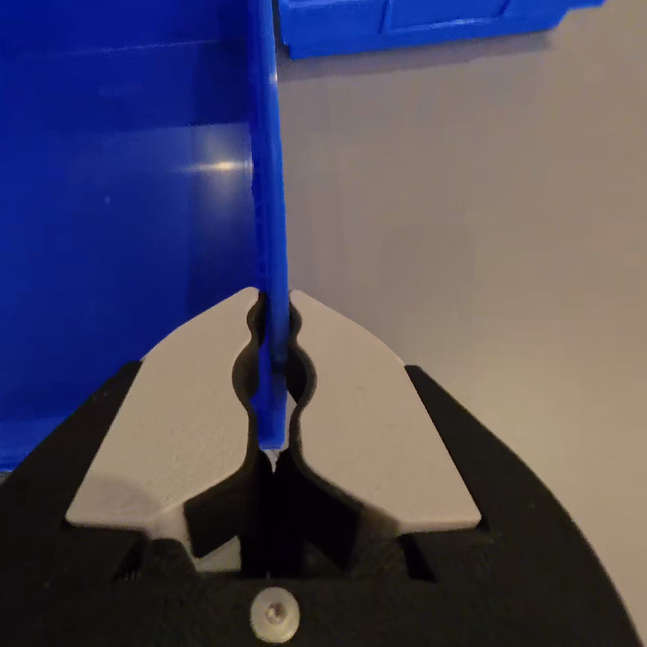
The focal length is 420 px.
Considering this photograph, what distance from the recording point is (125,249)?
234 mm

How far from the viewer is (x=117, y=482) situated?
6.6 cm

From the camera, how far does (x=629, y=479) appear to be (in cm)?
20.9

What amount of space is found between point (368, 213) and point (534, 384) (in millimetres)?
125

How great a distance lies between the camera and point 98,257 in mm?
230

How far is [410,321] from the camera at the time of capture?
0.23 meters

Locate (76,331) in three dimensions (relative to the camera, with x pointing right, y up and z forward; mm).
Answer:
(-134, -4, 214)

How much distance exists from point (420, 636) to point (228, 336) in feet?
0.23

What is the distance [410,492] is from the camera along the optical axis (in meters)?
0.07

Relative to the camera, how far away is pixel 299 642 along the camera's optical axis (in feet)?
0.16

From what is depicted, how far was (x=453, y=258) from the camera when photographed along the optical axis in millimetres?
245

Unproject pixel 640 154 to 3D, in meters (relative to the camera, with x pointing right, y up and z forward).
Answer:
(0.187, 0.101, 0.278)

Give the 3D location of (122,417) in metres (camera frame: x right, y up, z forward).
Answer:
(-0.039, -0.018, 0.077)

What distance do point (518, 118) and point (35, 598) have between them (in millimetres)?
327

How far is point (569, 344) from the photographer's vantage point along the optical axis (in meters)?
0.23
